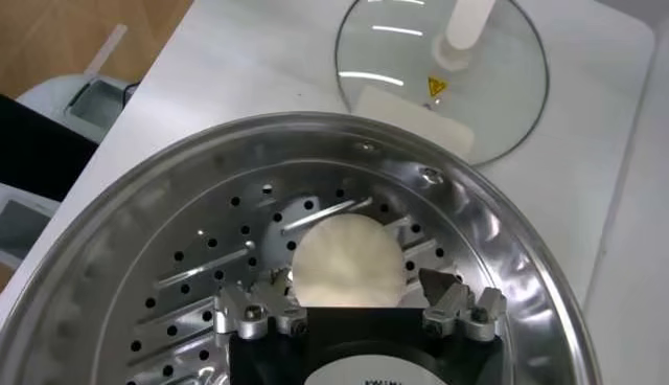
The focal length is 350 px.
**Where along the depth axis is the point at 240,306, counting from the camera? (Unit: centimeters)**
15.1

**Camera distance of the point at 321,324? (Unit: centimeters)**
15.0

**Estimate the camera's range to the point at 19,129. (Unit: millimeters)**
687

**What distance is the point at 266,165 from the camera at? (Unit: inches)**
9.9

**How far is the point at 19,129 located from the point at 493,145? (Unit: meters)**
0.872

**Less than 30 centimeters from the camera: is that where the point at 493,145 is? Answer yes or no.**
No.

